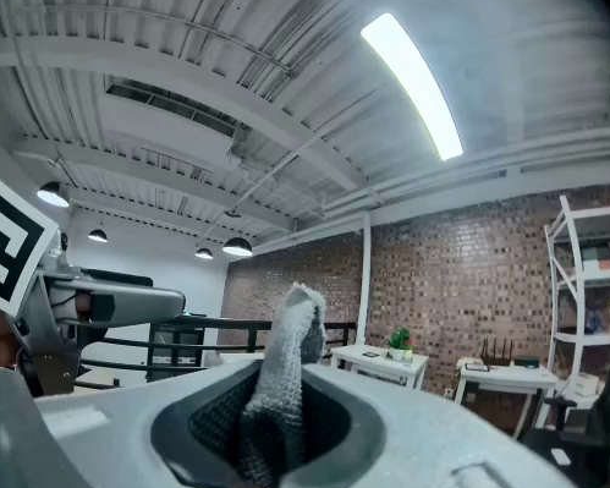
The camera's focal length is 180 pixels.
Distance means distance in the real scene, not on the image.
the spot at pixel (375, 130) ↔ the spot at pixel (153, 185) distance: 3.23 m.
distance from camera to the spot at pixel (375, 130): 1.86 m.
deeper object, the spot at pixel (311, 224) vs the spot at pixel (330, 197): The spot at pixel (311, 224).
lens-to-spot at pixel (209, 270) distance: 5.69 m.
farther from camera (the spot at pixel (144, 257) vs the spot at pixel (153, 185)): The spot at pixel (144, 257).
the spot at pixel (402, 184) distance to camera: 2.19 m.
